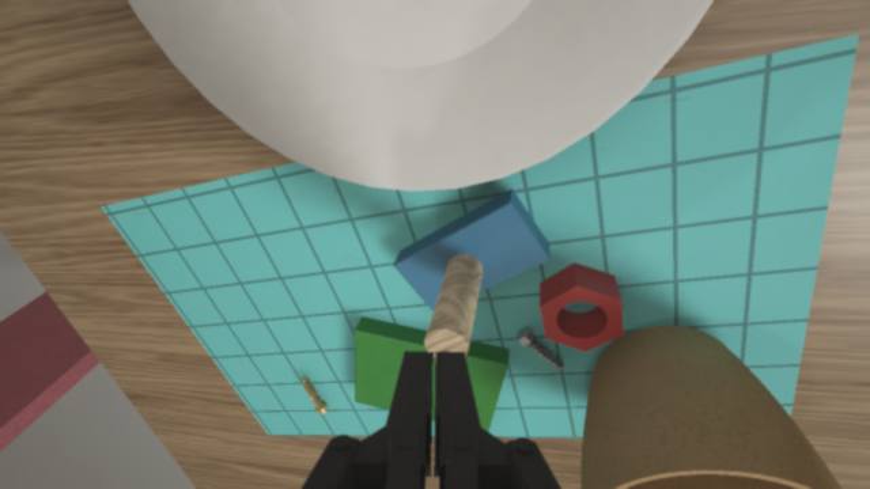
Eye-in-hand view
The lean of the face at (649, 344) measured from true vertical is 14 degrees.
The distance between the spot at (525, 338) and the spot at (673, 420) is 8.6 centimetres.
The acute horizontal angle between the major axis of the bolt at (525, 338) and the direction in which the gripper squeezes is 40 degrees.
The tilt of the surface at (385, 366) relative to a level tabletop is 0 degrees.
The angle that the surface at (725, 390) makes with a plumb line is 8 degrees.
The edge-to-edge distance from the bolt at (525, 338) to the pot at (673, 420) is 1.7 centimetres.
